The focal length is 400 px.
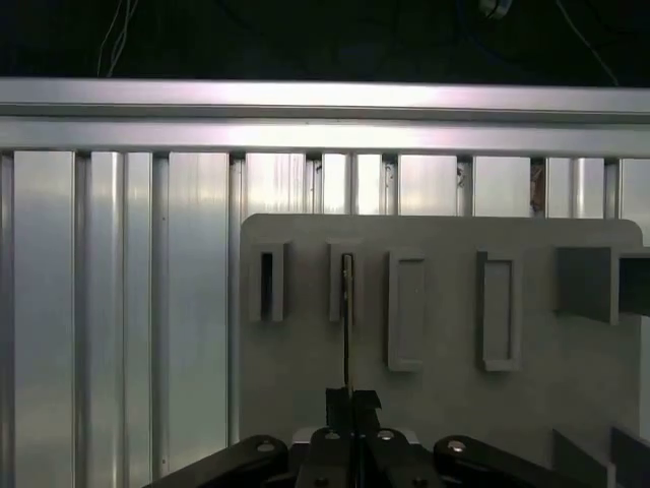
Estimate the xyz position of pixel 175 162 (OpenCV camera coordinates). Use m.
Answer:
(-0.077, -0.046, 0.209)

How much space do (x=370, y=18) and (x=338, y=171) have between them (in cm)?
99.0

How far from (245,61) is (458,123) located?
3.116 ft

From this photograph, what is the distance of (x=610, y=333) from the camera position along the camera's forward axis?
0.206 meters

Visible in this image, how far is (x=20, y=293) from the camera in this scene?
20.6 cm

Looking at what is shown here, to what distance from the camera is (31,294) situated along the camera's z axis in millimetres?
206

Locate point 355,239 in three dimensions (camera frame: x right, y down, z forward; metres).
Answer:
(0.016, -0.005, 0.198)

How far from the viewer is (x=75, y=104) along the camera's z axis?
20.5 centimetres

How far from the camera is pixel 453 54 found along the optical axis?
3.382 ft

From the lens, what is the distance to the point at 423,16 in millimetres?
1027

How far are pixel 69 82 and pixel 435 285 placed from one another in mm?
214

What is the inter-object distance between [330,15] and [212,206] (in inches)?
39.43

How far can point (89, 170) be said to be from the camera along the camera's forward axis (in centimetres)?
21.2

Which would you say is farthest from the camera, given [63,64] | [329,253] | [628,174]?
[63,64]

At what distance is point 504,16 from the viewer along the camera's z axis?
1.035 meters

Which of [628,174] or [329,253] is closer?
[329,253]

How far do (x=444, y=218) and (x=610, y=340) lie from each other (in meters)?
0.108

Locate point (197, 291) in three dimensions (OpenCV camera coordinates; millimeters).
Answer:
(-65, 21, 208)

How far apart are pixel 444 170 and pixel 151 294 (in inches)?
6.55

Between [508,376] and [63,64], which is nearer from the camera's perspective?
[508,376]

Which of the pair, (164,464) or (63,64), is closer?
(164,464)

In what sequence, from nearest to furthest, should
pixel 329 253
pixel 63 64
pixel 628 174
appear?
pixel 329 253 → pixel 628 174 → pixel 63 64

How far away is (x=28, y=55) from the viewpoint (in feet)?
3.355
